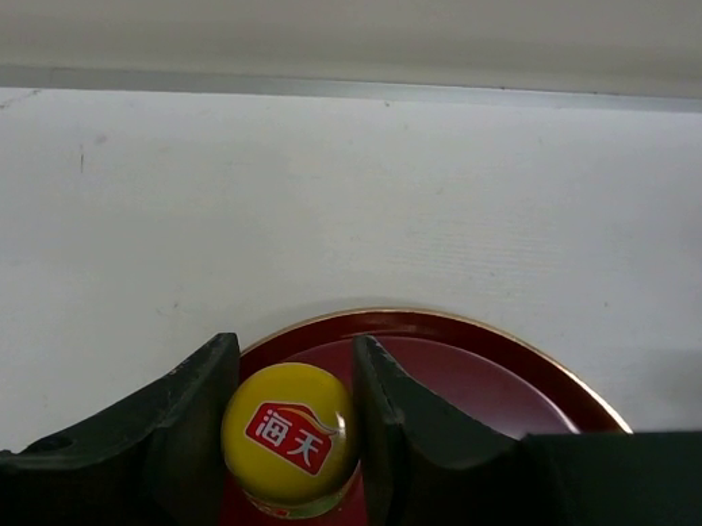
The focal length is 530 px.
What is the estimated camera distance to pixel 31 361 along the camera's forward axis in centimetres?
30.5

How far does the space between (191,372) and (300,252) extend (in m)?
0.246

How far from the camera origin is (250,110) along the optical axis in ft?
1.306

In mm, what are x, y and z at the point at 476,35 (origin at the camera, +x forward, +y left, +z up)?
(403, -92, 167)

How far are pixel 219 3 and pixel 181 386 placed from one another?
34.7 cm

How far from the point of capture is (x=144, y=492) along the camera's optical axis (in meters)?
0.066

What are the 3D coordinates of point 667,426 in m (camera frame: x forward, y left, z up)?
(0.326, -0.190, -0.099)

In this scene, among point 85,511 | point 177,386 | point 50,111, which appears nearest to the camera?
point 85,511

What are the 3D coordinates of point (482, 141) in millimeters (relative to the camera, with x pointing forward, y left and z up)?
(404, -97, 90)

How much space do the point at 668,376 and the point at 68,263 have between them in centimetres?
39.1

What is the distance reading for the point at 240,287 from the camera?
1.108 feet

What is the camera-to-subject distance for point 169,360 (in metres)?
0.314

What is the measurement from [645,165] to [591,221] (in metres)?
0.069

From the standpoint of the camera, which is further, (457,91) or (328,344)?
(457,91)

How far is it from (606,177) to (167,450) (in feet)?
1.306

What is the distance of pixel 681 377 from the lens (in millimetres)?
340

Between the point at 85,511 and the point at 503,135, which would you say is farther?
the point at 503,135

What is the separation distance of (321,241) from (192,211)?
91 millimetres

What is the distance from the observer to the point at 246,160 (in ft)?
1.243

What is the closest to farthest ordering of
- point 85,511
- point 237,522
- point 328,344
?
point 85,511
point 237,522
point 328,344

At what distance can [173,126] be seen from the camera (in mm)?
386

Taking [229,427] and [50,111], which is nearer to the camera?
[229,427]

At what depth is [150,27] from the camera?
392 millimetres
